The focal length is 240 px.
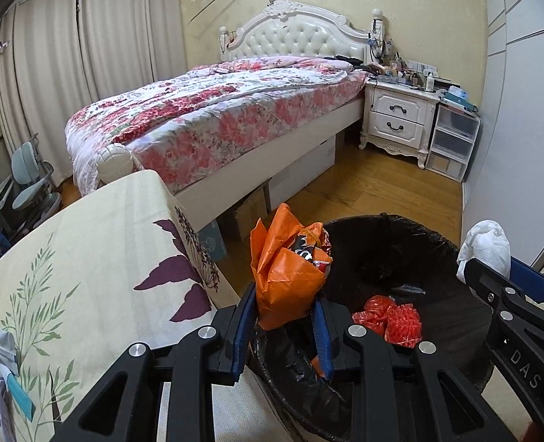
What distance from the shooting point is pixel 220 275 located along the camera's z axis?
0.42 m

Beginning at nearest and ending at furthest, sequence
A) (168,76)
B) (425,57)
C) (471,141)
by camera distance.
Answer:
(471,141), (425,57), (168,76)

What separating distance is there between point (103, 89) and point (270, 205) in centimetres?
242.9

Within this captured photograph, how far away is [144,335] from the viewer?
0.13 m

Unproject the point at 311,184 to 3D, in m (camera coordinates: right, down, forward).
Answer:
(0.226, -0.210, 1.335)

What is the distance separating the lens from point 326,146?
1.31m

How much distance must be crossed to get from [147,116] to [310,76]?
2.793 ft

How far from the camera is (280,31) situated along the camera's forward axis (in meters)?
1.72

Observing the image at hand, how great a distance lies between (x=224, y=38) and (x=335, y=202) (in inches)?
97.04

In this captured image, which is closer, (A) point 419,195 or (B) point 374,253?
(B) point 374,253

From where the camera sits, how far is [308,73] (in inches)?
42.91

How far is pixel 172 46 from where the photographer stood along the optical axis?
2.18 m

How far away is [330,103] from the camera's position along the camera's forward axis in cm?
111.0

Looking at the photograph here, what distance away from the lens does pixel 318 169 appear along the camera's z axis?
1.35 metres

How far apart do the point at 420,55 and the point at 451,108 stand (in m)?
0.60

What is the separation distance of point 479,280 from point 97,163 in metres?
0.61

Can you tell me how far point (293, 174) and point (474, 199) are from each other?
3.241ft

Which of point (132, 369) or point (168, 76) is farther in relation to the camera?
point (168, 76)

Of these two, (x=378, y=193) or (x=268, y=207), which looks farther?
(x=378, y=193)

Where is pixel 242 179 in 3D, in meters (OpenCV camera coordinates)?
(-0.108, -0.151, 0.846)

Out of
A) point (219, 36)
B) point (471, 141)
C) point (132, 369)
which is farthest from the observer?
point (219, 36)

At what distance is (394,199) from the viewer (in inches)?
46.55

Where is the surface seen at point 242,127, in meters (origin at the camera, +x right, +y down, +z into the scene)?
(-0.099, -0.311, 0.734)
